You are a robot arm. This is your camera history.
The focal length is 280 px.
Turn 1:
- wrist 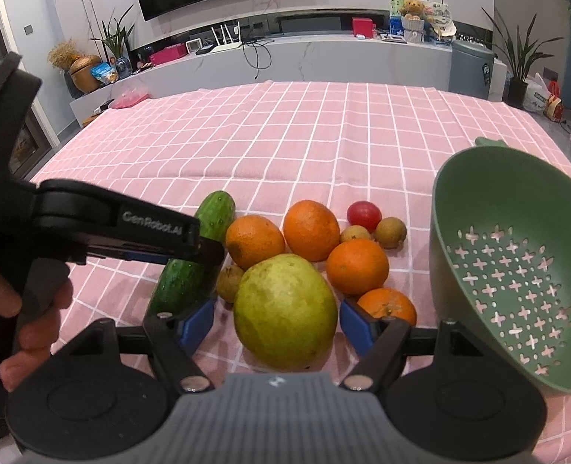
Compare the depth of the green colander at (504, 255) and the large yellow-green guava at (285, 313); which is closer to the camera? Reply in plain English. Between the green colander at (504, 255) and the large yellow-green guava at (285, 313), the one more in the foreground is the large yellow-green guava.
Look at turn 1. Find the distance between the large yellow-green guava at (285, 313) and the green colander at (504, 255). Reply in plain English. The estimated distance from the green colander at (504, 255) to the large yellow-green guava at (285, 313) is 8.4 inches.
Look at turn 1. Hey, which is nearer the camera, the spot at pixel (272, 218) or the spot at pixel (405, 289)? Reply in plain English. Between the spot at pixel (272, 218) and the spot at pixel (405, 289), the lens is nearest to the spot at pixel (405, 289).
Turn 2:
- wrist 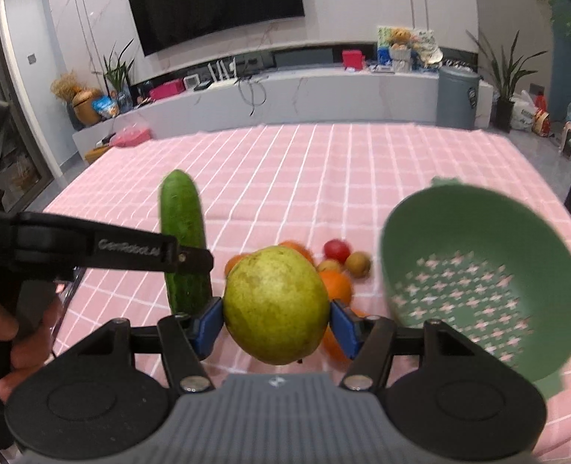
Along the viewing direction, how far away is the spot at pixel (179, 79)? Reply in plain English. The estimated depth of the spot at pixel (179, 79) from the camera is 71.3 inches.
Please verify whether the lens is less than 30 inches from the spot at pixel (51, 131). No
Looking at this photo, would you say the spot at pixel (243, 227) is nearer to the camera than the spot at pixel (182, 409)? No
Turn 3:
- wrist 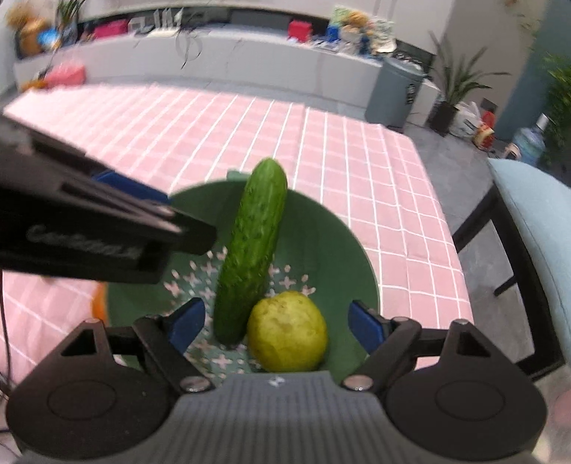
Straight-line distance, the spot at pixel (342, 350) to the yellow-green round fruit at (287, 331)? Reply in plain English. The distance from the spot at pixel (342, 350) to the yellow-green round fruit at (287, 331) is 1.7 inches.
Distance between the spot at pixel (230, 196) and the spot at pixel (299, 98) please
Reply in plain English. The spot at pixel (230, 196) and the spot at pixel (299, 98) sit about 59.2 inches from each other.
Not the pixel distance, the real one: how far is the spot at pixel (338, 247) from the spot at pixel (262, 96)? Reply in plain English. distance from the spot at pixel (338, 247) to the spot at pixel (262, 96) is roughly 59.0 inches
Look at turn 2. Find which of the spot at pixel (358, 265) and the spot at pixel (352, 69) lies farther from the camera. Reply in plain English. Of the spot at pixel (358, 265) and the spot at pixel (352, 69), the one with the larger depth is the spot at pixel (352, 69).
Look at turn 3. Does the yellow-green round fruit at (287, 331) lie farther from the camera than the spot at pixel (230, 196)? No
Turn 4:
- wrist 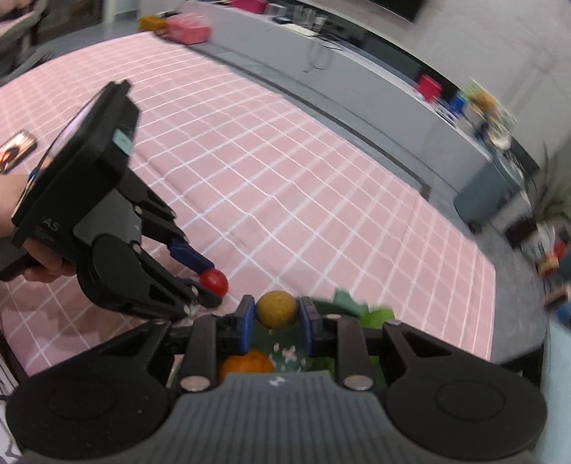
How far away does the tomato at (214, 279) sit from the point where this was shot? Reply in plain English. The camera sees the tomato at (214, 279) at a depth of 10.0 inches.
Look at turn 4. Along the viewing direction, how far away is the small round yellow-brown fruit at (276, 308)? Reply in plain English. Along the camera's viewing axis, the small round yellow-brown fruit at (276, 308) is 5.5 inches out.
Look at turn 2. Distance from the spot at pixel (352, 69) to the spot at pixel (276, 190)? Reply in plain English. The direct distance between the spot at pixel (276, 190) and the spot at pixel (352, 69) works out to 59.5 inches.
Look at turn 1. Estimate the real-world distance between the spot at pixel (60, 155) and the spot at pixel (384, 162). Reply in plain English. In the real scene, the spot at pixel (60, 155) and the spot at pixel (384, 162) are separated by 29.8 inches, point to point.
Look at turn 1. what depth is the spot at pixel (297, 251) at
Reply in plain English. The z-distance from the camera to the spot at pixel (297, 251) is 8.3 inches.
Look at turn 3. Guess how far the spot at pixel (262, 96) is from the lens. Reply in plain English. The spot at pixel (262, 96) sits 58.3 inches from the camera.
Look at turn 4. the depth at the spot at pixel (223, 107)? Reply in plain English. From the lens, the spot at pixel (223, 107) is about 18.5 inches away.
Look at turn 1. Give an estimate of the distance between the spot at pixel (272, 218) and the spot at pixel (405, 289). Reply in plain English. The vector from the spot at pixel (272, 218) to the spot at pixel (405, 289) has a length of 5.4 inches.
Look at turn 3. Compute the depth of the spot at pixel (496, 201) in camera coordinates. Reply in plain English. Looking through the camera, the spot at pixel (496, 201) is about 18.0 inches away.
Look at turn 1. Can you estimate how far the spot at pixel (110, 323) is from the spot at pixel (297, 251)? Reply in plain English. A string stretched from the spot at pixel (297, 251) to the spot at pixel (110, 323) would measure 5.9 inches.
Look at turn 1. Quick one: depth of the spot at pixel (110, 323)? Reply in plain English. Relative to the camera, the spot at pixel (110, 323) sits at a depth of 3.0 inches.
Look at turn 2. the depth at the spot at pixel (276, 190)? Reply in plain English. In camera coordinates, the spot at pixel (276, 190) has a depth of 16.4 inches.
